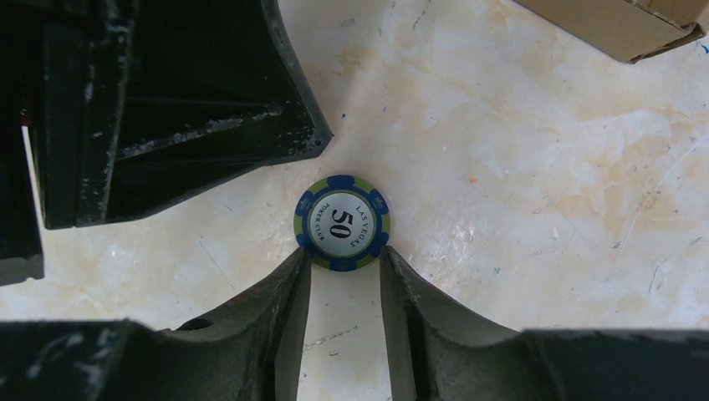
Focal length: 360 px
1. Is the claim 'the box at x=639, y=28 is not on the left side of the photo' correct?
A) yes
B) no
A
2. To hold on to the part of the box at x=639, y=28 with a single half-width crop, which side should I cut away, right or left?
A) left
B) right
A
